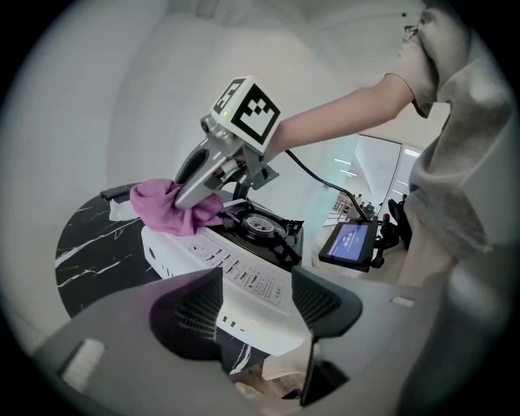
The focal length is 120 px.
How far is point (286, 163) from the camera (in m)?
1.338
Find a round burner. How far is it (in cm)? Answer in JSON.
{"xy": [262, 224], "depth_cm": 30.8}
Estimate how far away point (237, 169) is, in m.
0.167
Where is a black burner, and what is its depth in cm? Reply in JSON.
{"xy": [275, 239], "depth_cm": 23.2}
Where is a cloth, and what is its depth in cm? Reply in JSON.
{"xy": [152, 198], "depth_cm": 12.7}
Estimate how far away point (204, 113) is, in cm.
70.7
